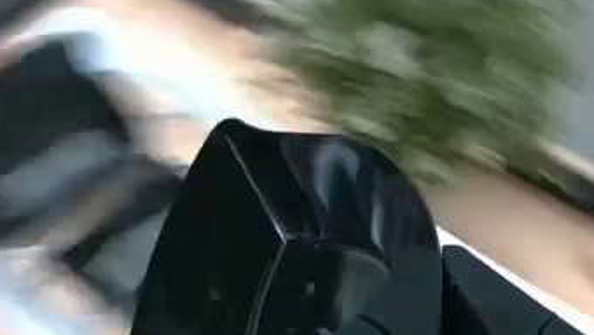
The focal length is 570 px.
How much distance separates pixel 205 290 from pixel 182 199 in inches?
1.01

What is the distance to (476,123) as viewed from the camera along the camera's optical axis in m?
0.276

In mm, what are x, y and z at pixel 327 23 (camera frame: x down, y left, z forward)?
(-73, -16, 290)

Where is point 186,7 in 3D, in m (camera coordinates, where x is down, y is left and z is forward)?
(-0.158, 0.107, 0.586)

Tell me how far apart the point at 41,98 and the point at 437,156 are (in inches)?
7.39

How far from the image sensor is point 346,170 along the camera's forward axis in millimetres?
139

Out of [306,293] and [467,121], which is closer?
[306,293]

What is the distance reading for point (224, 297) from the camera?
0.137m

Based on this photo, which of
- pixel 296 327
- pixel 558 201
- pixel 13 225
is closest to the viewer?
pixel 296 327

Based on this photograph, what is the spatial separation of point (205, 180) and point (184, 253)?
0.019m

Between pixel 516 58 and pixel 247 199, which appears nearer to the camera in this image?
pixel 247 199

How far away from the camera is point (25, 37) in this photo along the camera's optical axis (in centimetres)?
58.0

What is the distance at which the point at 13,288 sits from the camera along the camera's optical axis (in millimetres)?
435

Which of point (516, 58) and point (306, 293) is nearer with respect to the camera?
point (306, 293)

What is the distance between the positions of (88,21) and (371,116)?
40.7 cm

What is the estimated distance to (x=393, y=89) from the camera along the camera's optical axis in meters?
0.268

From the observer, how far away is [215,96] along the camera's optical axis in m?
0.517

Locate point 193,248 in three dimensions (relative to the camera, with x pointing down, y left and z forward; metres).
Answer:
(0.020, 0.025, 0.147)

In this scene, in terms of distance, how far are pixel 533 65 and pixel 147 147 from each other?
18.6 centimetres

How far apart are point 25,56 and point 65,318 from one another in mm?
202

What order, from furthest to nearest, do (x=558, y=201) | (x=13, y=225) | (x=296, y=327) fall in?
(x=558, y=201) → (x=13, y=225) → (x=296, y=327)

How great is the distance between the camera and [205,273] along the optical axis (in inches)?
5.63

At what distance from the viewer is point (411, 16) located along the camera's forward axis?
0.258 m
